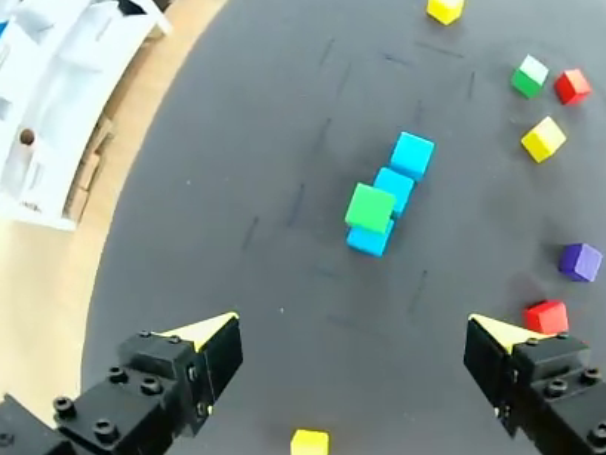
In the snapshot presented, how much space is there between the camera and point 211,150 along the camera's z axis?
318mm

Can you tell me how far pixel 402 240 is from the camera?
0.267 meters

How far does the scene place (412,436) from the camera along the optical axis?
24.0cm

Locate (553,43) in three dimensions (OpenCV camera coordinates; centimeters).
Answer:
(31.2, -23.5, 24.9)

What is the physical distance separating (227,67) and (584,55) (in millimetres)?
473

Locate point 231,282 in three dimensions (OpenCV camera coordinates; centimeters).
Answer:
(-7.0, 5.3, 29.5)

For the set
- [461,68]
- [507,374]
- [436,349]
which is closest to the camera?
[507,374]

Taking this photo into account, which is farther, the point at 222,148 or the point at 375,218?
the point at 222,148

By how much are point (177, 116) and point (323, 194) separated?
204mm

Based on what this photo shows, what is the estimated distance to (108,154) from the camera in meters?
1.266

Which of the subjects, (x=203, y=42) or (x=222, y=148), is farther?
(x=203, y=42)

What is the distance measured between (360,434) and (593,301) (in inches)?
10.92

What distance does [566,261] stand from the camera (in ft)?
0.716

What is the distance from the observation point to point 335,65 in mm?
302

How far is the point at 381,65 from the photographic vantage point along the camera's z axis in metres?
0.292

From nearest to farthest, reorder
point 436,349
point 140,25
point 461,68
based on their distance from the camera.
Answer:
point 436,349, point 461,68, point 140,25

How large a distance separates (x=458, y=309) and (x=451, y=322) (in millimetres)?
14

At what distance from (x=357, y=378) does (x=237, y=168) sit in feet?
0.765

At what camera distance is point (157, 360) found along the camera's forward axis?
71 millimetres

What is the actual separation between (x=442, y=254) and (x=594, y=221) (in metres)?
0.187

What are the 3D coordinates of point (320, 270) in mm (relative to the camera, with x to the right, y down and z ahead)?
(16, 39, 279)

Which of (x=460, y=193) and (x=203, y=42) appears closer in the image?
(x=460, y=193)

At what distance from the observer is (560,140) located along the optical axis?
0.705 feet
